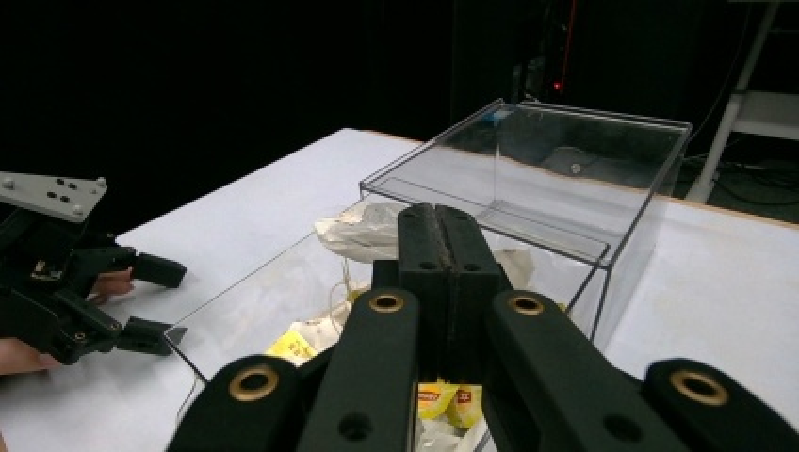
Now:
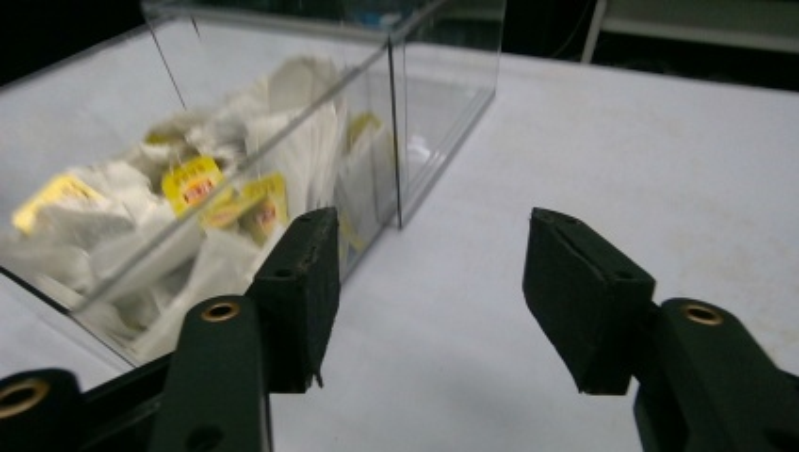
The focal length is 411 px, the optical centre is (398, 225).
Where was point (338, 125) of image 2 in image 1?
hidden
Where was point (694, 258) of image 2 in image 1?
out of view
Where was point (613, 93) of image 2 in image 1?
[796, 258]
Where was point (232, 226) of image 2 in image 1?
[441, 418]
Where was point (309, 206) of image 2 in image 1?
hidden
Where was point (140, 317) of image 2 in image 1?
out of view
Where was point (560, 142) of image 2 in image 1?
[739, 317]
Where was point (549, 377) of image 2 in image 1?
out of view
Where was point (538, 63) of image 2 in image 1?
[695, 210]
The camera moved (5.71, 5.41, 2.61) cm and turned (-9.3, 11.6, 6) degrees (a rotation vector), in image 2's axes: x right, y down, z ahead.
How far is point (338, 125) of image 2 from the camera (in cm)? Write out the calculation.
In image 1: hidden, so can't triangulate
Estimated depth ≈ 18.1 cm
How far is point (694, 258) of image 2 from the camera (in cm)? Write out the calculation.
In image 1: out of view, so can't triangulate
Estimated depth ≈ 21.9 cm
